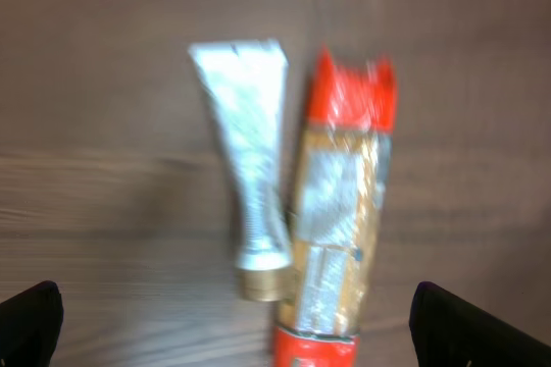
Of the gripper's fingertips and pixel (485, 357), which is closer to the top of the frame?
the gripper's fingertips
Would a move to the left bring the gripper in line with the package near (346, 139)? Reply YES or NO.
NO
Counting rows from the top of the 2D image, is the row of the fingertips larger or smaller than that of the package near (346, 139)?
larger
